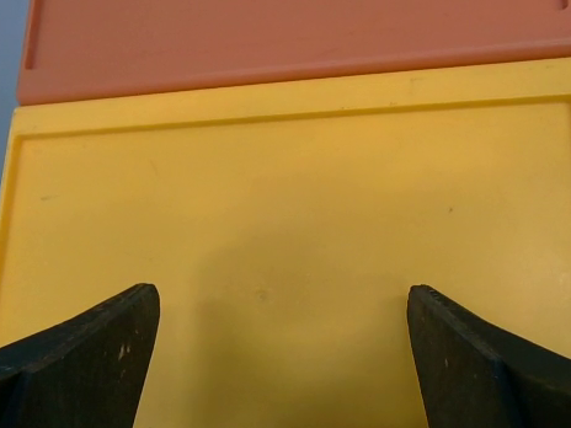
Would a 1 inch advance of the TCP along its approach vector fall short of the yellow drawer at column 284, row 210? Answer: yes
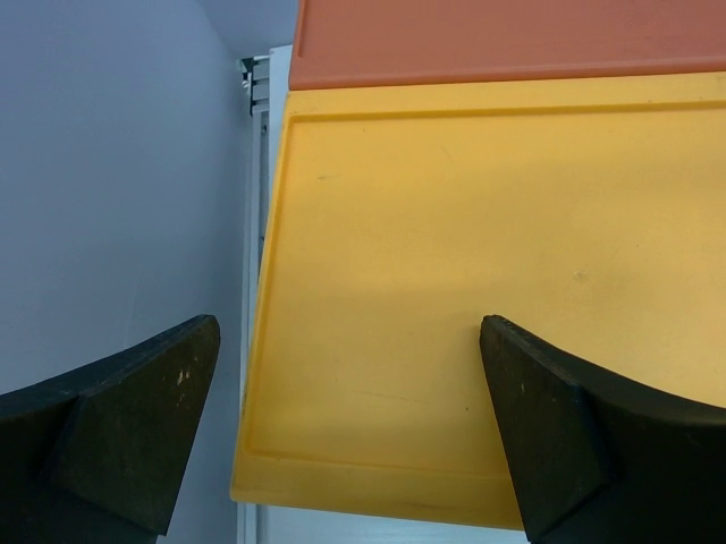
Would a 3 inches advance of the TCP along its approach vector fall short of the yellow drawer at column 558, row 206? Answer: no
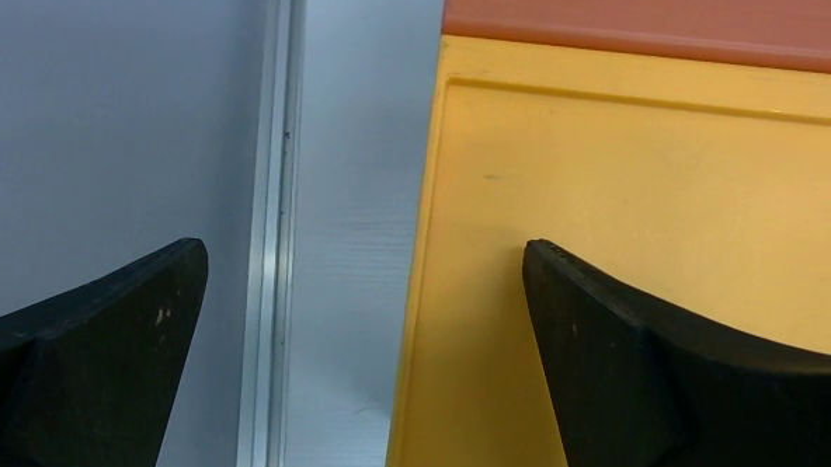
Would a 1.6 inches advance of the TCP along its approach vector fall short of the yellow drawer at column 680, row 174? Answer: no
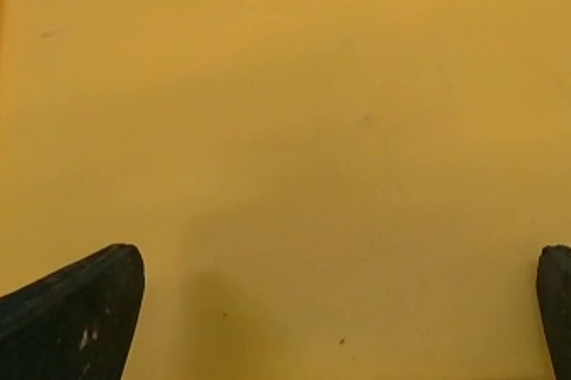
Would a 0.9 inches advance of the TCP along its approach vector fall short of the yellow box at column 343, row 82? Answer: yes
